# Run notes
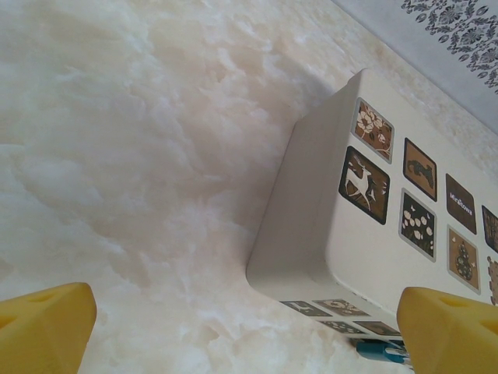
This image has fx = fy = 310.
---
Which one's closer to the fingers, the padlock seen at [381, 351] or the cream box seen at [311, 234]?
cream box
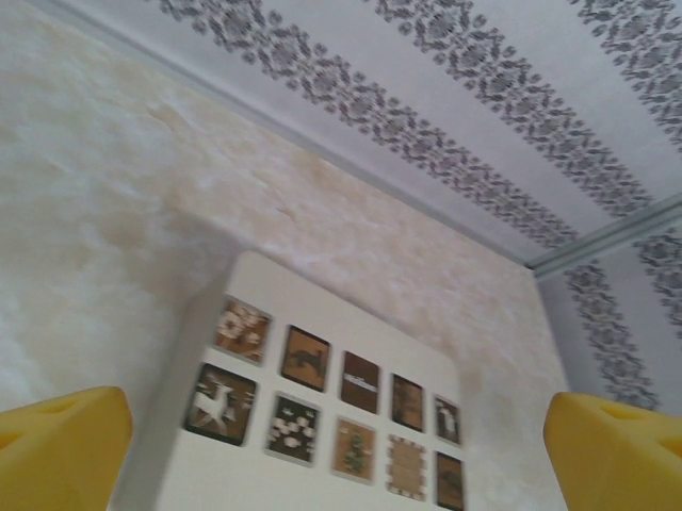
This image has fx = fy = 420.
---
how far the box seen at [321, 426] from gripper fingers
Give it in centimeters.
20.0
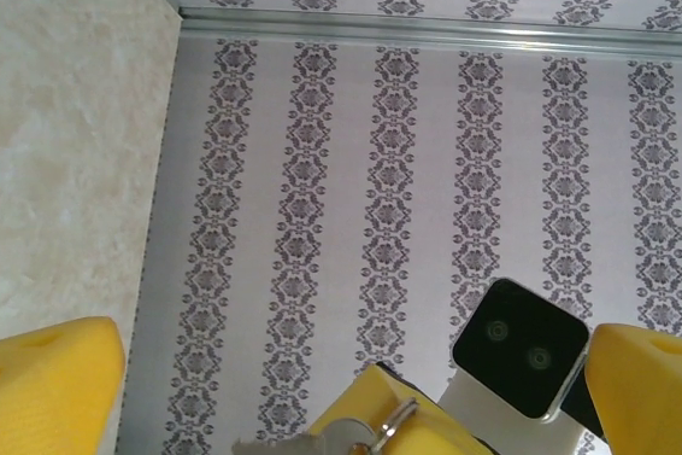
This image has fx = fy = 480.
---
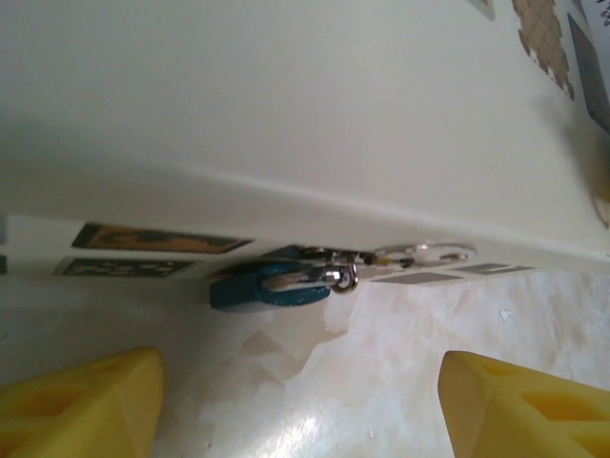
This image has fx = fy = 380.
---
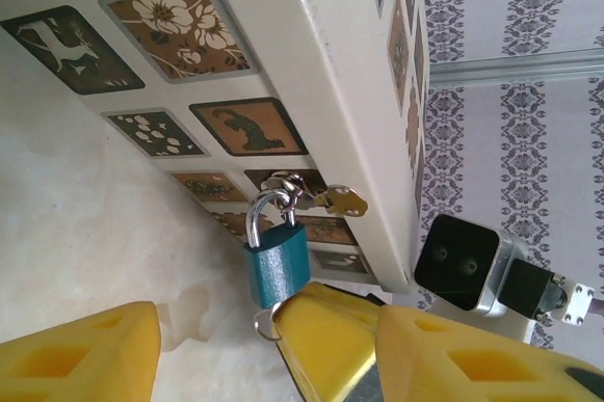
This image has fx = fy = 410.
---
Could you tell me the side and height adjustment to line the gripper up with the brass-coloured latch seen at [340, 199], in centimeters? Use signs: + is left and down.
[-2.5, -0.1]
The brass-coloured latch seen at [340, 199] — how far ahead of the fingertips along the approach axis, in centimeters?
5.7
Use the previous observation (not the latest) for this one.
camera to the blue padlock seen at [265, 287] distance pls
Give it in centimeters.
8.2
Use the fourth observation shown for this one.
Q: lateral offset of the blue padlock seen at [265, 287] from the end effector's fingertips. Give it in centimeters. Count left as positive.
0.8
